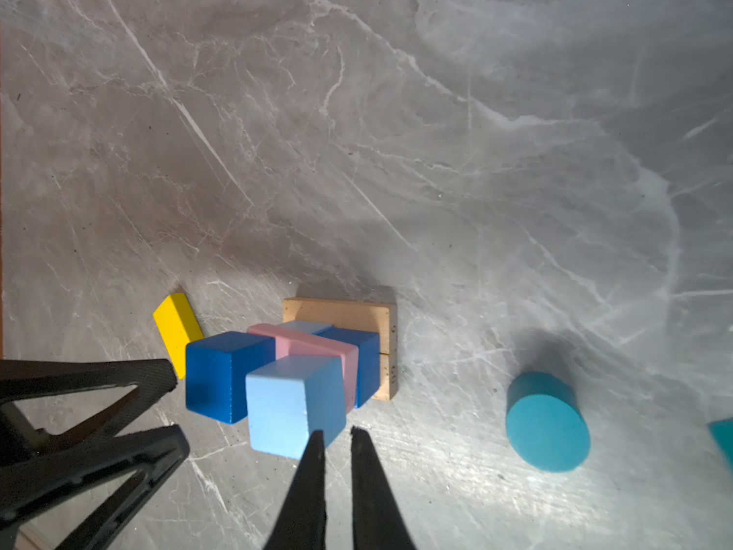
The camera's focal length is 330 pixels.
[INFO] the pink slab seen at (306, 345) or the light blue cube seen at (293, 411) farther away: pink slab
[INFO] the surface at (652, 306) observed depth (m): 0.155
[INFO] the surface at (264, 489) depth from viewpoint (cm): 24.9
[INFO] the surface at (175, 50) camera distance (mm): 271
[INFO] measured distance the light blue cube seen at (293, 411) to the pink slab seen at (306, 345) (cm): 3.6
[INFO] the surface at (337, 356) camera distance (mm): 149
